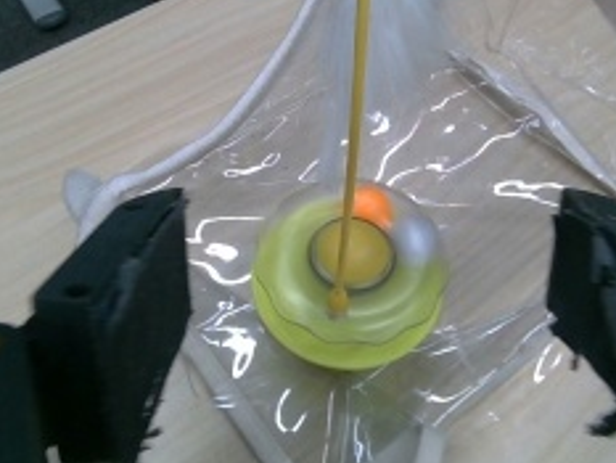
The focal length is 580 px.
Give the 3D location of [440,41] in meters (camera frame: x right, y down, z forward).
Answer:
(0.088, -0.127, 0.372)

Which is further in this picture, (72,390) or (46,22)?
(46,22)

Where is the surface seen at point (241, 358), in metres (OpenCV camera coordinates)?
(-0.032, 0.061, 0.283)

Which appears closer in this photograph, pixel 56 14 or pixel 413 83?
pixel 413 83

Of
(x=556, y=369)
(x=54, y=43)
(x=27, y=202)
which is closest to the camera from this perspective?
(x=556, y=369)

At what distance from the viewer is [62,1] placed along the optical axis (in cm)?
136.4

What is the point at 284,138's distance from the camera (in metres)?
0.35

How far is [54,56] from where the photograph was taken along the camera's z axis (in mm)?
389

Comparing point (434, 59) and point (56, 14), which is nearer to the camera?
point (434, 59)

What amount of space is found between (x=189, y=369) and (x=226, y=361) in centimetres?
1.9

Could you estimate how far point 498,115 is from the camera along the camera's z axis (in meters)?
0.35

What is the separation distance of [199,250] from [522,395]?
7.07 inches

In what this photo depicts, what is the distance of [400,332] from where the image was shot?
238mm

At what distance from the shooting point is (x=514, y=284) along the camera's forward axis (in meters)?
0.30

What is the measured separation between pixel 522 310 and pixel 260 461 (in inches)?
5.88

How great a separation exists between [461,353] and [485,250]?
6.1cm

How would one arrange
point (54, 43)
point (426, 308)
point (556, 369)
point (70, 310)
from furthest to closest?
point (54, 43)
point (556, 369)
point (426, 308)
point (70, 310)

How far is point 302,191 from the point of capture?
0.33 m

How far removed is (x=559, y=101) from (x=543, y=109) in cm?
1.6

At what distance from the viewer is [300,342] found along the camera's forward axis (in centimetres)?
24.0

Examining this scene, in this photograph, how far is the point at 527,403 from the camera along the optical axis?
0.28m

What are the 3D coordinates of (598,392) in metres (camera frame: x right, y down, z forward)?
(0.141, 0.078, 0.277)
